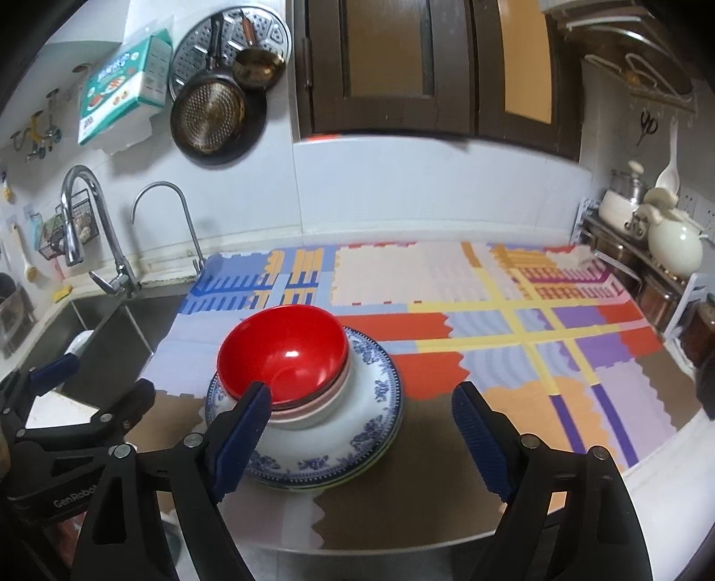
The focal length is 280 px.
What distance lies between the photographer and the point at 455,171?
516 mm

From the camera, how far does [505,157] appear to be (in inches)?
19.18

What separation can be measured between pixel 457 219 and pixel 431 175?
0.122 m

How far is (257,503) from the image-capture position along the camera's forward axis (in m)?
0.198

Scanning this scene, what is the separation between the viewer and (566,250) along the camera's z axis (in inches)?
22.96

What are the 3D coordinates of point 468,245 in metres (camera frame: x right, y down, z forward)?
(0.242, -0.142, 0.584)

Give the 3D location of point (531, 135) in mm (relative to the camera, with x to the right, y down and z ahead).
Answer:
(429, -436, 498)

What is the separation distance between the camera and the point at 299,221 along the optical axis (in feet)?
1.894

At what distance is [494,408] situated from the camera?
274mm

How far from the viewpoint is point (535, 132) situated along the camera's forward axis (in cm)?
49.1

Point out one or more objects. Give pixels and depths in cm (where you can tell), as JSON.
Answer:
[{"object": "patchwork mat", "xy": [492, 322], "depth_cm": 39.3}, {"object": "rack", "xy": [635, 250]}, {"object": "dark wooden cabinet", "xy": [402, 67]}, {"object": "teapot", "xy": [675, 242]}]

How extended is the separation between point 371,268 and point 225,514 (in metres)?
0.465

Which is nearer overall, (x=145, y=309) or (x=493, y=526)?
(x=493, y=526)

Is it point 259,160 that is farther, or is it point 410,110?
point 259,160

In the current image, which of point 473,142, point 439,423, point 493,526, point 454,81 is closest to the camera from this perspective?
point 493,526

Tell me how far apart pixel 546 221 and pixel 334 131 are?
0.570m

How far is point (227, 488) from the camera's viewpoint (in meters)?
0.062

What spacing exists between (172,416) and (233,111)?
51.9cm
